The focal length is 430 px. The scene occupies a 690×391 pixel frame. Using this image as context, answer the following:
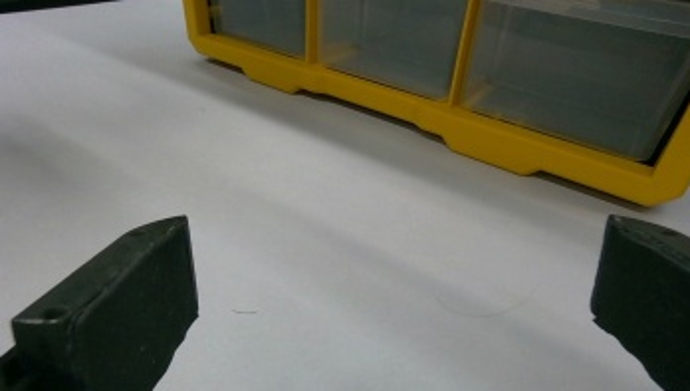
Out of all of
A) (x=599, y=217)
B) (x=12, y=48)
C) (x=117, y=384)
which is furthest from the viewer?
(x=12, y=48)

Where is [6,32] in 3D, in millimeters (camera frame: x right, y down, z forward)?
(-341, -164, 445)

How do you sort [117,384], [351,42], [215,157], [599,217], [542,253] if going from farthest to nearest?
[351,42] → [215,157] → [599,217] → [542,253] → [117,384]

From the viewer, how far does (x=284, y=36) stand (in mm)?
344

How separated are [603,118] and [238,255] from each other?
204 mm

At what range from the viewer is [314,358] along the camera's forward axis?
14.9 cm

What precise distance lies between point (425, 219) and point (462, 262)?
3.4 centimetres

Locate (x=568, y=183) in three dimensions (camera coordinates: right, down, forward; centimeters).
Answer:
(13.4, -0.7, 25.5)

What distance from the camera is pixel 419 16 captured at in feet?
0.891

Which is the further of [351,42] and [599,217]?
[351,42]

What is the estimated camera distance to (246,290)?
0.174 meters

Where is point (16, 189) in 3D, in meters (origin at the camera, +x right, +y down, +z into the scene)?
(-0.168, -0.003, 0.224)

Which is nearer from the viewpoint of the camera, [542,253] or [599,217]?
[542,253]

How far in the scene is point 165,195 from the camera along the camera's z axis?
226mm

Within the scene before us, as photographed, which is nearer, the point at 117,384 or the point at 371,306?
the point at 117,384

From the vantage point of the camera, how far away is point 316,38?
1.067 ft

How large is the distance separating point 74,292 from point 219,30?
37.2 cm

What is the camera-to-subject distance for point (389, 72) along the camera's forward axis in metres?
0.301

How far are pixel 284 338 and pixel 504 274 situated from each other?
9.9 centimetres

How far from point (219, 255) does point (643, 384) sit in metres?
0.171

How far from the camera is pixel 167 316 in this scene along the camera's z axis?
7.9cm

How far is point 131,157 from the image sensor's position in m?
0.255

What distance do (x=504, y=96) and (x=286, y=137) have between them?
139 mm
